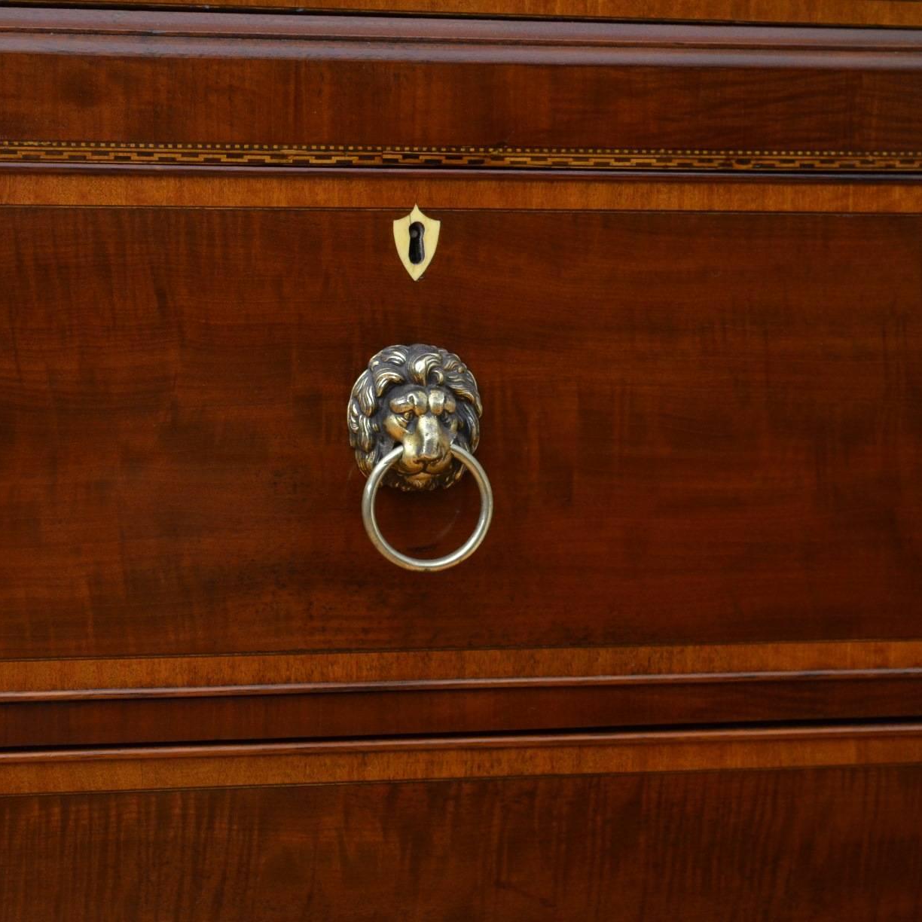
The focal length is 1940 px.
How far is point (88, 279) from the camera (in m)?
0.716
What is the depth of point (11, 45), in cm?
70.8
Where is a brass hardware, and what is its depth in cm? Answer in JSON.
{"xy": [417, 436], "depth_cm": 70.9}
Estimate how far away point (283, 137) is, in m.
0.719
